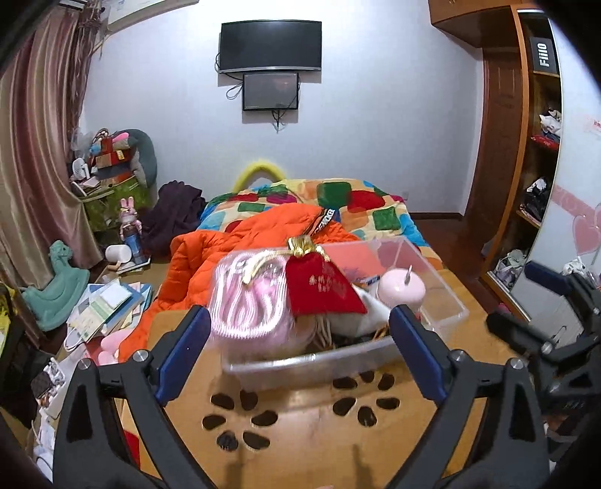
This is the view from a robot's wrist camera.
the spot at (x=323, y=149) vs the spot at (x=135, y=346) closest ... the spot at (x=135, y=346)
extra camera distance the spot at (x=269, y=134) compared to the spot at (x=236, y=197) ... 1.8 feet
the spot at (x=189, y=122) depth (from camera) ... 4.7 feet
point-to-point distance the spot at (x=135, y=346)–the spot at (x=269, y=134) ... 5.3 feet
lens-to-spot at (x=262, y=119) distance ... 5.0 feet
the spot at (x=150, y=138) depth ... 4.5 feet
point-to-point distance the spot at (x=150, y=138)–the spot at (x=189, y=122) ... 1.1 feet
